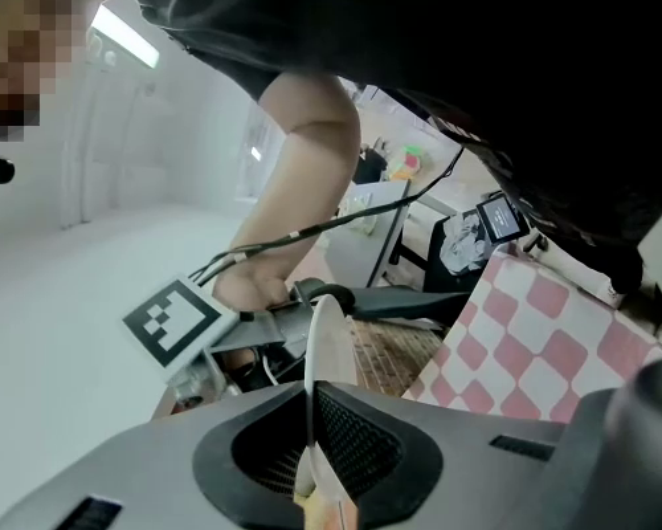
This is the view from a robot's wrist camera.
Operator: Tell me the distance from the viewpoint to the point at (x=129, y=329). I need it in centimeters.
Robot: Approximately 8.9 centimeters.
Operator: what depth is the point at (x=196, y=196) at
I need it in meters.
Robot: About 2.466 meters.
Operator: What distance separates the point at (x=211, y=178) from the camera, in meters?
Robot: It's 2.439 meters away.
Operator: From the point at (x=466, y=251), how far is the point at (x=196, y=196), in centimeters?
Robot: About 315.2 centimeters apart.
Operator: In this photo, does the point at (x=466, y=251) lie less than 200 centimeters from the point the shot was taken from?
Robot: Yes
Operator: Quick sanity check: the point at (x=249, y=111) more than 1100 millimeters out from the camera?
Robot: Yes
